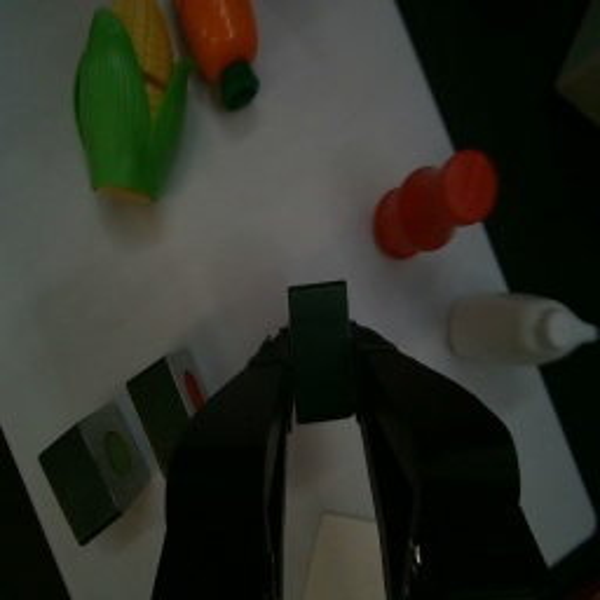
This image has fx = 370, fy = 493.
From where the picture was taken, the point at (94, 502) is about 15.6 cm away.
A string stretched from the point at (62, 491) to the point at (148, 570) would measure 6.1 cm.
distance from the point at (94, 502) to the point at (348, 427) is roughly 12.4 cm
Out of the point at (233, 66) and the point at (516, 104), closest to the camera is the point at (233, 66).
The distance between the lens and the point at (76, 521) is 15.7 cm.
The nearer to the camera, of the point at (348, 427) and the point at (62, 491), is the point at (62, 491).
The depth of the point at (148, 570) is 19.1 cm.
